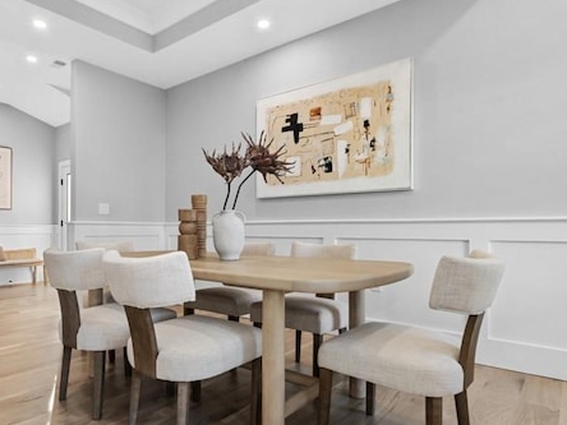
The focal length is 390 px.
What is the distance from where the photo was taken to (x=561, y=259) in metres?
2.46

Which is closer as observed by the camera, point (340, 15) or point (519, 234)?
point (519, 234)

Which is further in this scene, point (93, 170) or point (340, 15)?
point (93, 170)

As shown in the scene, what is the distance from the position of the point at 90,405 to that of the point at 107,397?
12 centimetres

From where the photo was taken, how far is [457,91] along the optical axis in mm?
2816

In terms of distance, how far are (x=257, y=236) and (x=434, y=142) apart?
177 cm

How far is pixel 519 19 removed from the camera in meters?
2.63

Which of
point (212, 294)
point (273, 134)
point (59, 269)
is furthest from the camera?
point (273, 134)

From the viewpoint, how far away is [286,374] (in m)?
2.03

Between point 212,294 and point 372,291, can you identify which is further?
point 372,291

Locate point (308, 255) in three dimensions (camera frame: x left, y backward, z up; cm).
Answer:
(-14, -240, -27)

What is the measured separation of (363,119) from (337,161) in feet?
1.24

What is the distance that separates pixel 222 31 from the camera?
11.0 feet

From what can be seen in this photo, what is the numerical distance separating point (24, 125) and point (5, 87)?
117 cm

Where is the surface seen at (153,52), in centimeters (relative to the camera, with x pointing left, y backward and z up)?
(127, -371, 155)

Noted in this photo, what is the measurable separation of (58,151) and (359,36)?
564 cm

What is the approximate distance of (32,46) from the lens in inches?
136

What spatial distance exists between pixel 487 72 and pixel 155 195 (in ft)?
11.3

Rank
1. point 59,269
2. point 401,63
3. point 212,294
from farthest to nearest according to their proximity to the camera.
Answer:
point 401,63, point 212,294, point 59,269

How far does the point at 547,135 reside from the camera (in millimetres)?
2528

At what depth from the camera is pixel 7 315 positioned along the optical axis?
353 centimetres

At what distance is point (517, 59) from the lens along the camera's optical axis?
2.63m

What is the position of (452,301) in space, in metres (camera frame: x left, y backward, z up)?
(-0.55, -1.36, -0.30)
